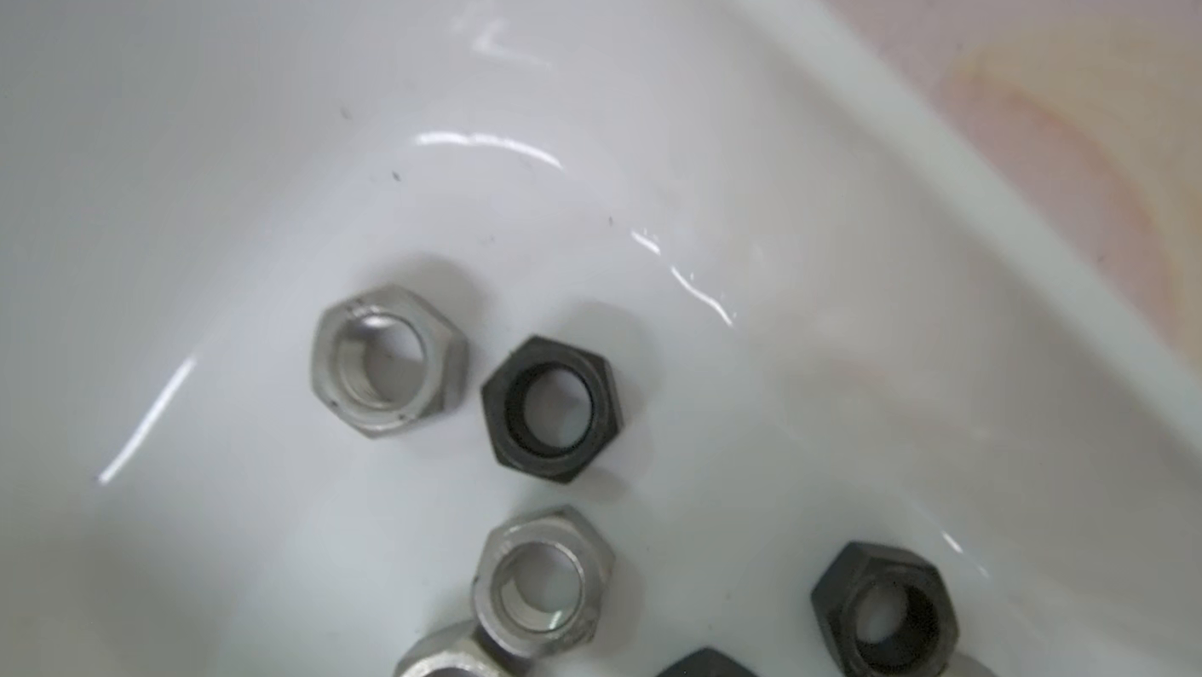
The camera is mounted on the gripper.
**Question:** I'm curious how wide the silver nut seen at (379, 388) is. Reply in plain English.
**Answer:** For the silver nut seen at (379, 388), the width is 2.7 cm.

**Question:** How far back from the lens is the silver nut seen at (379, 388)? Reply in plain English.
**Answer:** The silver nut seen at (379, 388) appears at a camera distance of 10.9 cm.

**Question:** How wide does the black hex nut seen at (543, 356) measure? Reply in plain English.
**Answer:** The real-world width of the black hex nut seen at (543, 356) is close to 2.6 cm.

